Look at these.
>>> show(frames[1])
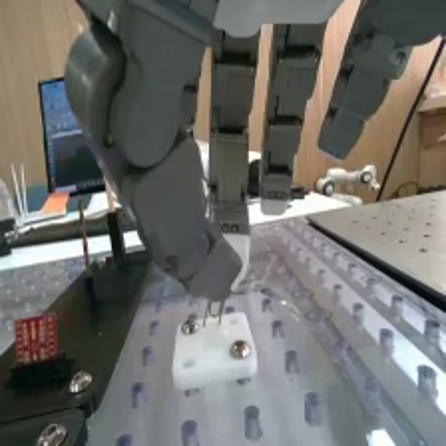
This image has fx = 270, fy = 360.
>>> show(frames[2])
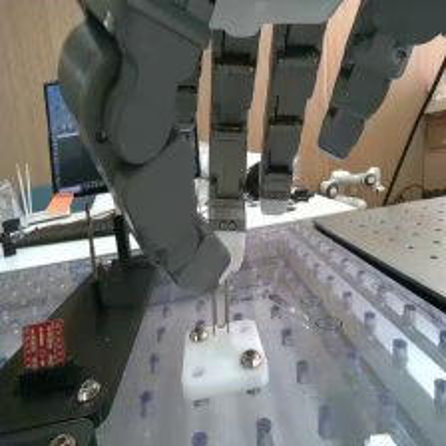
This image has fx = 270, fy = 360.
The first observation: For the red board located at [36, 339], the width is 1.9 cm.
